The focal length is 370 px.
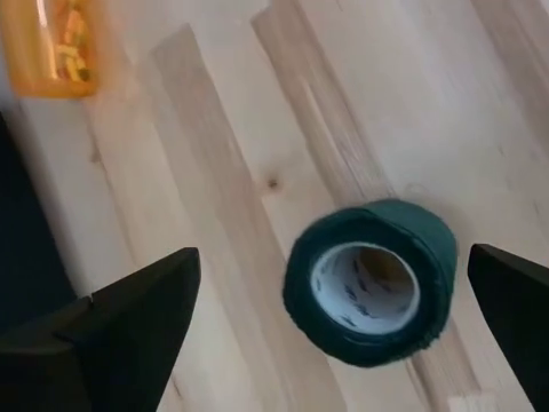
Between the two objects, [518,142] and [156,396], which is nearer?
[156,396]

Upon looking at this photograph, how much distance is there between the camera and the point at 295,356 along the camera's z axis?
0.191 meters

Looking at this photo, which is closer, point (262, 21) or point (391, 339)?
point (391, 339)

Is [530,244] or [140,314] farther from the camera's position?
[530,244]

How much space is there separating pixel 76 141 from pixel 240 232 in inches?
5.11

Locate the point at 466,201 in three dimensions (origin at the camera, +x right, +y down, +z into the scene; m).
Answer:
(0.078, -0.002, 0.144)

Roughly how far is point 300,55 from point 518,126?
0.099 meters

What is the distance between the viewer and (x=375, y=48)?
15.7 cm

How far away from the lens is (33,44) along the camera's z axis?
0.679 ft

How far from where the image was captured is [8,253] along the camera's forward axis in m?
0.226

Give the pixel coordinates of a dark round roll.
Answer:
(371, 280)

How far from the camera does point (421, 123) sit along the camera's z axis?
0.150m

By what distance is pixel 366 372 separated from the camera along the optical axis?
17.2 centimetres

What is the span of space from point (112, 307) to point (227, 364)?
0.517ft

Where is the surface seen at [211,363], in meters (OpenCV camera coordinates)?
(-0.036, 0.090, 0.218)

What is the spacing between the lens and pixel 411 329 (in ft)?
0.342

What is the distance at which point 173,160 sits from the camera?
21.4cm

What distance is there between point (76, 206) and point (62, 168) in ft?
0.087
